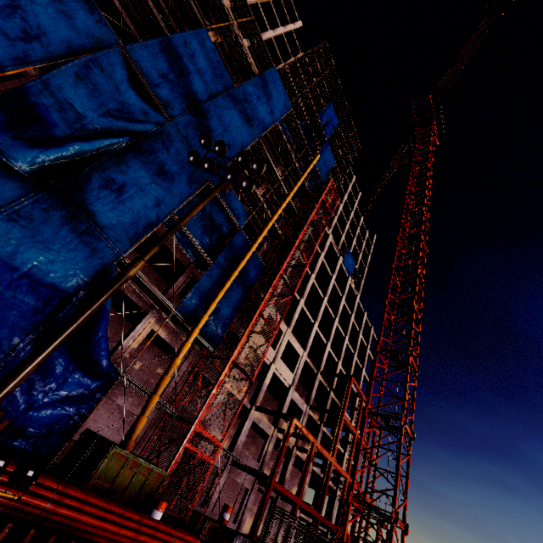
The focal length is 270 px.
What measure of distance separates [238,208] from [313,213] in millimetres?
9778

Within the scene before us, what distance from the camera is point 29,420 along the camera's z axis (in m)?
10.1

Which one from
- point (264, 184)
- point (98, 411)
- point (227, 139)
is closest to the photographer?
point (98, 411)

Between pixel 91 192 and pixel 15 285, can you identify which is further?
pixel 91 192

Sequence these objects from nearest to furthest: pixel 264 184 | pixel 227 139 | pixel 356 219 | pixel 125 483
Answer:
1. pixel 125 483
2. pixel 227 139
3. pixel 264 184
4. pixel 356 219

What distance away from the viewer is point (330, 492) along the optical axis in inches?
1375

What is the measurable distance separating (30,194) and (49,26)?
773cm

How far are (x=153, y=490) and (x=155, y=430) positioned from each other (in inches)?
176

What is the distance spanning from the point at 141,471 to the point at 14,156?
13030mm

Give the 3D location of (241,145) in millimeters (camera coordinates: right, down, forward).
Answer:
(-2361, -9876, 21281)

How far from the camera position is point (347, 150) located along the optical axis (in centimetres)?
5203

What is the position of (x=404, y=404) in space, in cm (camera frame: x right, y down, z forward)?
(878, 878, 1795)

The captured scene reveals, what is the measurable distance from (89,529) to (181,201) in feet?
47.4

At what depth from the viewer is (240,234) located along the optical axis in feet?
66.6

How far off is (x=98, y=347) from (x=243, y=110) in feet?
65.2

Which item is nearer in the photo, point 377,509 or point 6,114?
point 6,114

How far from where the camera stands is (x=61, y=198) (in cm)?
1167

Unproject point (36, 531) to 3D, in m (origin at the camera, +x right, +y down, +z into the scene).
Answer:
(-4.94, 5.46, 5.70)

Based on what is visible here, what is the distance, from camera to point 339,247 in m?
48.8

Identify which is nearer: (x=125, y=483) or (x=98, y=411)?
(x=125, y=483)

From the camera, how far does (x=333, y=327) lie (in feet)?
115

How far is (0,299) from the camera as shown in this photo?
32.6 feet

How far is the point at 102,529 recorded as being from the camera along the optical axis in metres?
6.80
